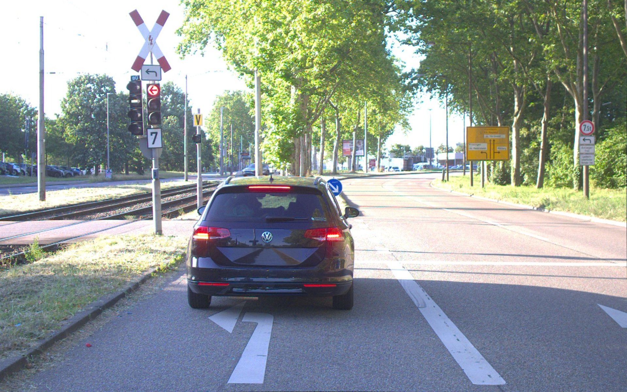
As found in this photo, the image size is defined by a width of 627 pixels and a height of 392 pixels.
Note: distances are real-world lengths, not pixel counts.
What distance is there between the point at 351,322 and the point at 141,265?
5616 mm

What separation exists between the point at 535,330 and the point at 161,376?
13.5 ft

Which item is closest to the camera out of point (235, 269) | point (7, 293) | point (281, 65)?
point (235, 269)

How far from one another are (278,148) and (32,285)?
34.2 meters

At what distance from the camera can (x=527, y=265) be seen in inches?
718

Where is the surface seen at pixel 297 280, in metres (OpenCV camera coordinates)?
(-0.13, 0.88, 11.20)

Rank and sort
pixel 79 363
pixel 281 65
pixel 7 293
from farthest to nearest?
1. pixel 281 65
2. pixel 7 293
3. pixel 79 363

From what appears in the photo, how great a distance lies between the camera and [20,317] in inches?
422

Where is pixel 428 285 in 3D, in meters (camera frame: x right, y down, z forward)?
(1.57, 1.25, 15.00)

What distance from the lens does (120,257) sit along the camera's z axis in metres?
17.4

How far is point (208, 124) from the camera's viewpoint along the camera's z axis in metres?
34.5

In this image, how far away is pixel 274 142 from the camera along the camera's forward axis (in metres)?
47.5

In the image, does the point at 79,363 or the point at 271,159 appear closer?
the point at 79,363

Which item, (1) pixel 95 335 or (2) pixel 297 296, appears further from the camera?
(2) pixel 297 296

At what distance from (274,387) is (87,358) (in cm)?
190

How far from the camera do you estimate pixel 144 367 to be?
345 inches

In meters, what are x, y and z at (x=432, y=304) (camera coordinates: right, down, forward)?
(1.42, 1.31, 13.16)

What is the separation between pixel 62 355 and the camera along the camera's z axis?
9189 millimetres

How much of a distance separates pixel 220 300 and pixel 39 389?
3615mm

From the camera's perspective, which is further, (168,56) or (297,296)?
(168,56)

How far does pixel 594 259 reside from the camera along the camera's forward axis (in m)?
19.7

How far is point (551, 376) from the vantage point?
852 centimetres

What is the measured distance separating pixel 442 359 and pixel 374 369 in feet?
2.80
